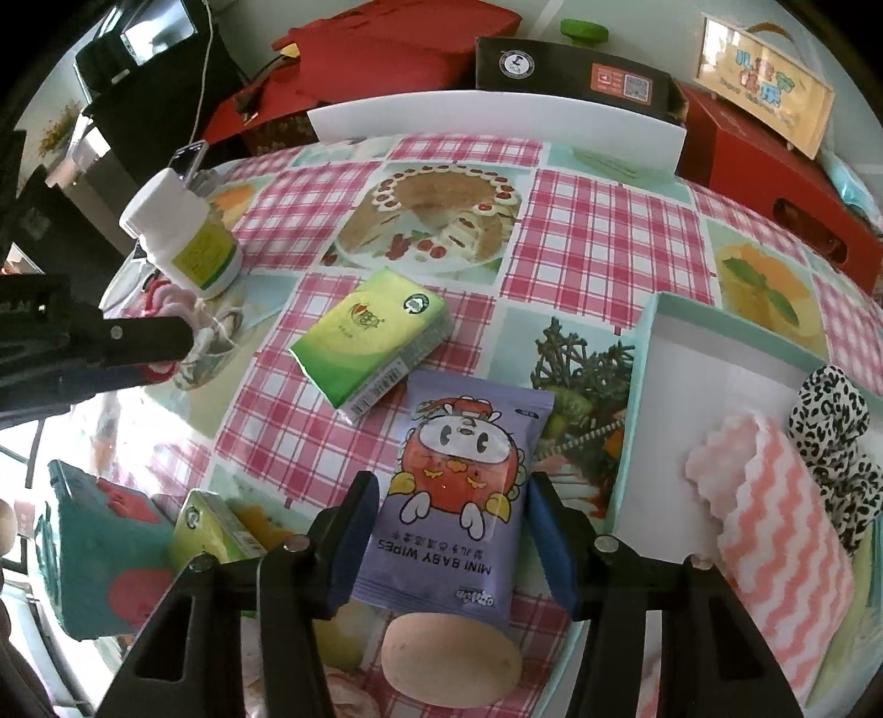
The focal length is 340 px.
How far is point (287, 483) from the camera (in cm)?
14.1
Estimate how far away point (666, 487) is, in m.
0.113
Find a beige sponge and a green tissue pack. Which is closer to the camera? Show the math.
Beige sponge: pixel (450, 658), depth ≈ 7.3 cm
Green tissue pack: pixel (370, 337), depth ≈ 13.6 cm
Compare the depths: 7.3 < 13.6
Answer: beige sponge
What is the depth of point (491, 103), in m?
0.228
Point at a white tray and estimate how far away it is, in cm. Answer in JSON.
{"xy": [712, 381], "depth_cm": 12.6}
